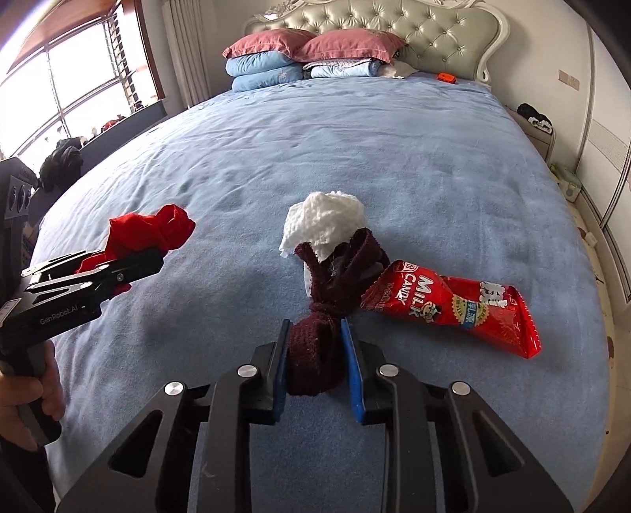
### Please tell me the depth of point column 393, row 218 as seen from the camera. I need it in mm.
197mm or so.

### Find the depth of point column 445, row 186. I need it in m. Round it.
It's roughly 0.22m from the lens.

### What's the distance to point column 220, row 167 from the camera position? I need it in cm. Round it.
It's about 33cm away.

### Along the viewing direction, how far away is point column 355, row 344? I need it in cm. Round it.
9cm.

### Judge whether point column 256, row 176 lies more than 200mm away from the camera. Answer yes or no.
Yes.

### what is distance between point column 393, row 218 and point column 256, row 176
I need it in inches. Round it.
About 7in, straight-line.

